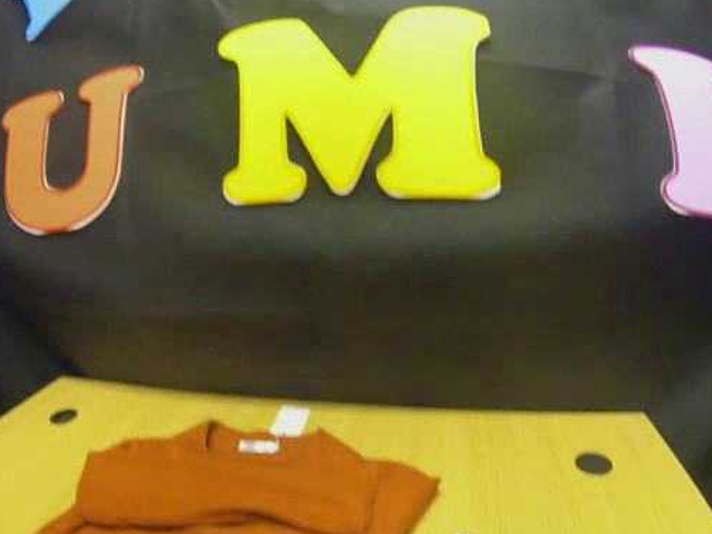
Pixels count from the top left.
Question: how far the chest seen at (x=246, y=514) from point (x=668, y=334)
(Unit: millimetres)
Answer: Approximately 648 millimetres

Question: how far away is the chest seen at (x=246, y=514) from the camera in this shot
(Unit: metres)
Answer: Approximately 0.419 metres

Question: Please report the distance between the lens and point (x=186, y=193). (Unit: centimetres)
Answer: Approximately 63.7 centimetres

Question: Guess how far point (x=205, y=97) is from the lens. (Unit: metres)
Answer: Approximately 0.610 metres

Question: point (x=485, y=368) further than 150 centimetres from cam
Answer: No

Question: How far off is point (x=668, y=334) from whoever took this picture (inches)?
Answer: Approximately 22.5 inches

